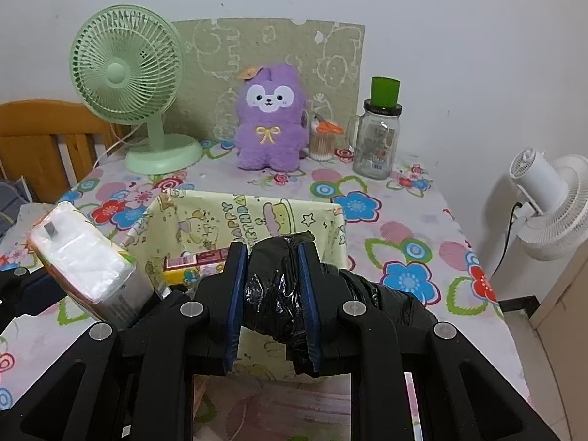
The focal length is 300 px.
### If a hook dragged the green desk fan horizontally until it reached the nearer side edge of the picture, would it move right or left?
left

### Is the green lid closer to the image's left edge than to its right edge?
no

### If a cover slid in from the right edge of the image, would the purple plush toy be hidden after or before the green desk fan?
before

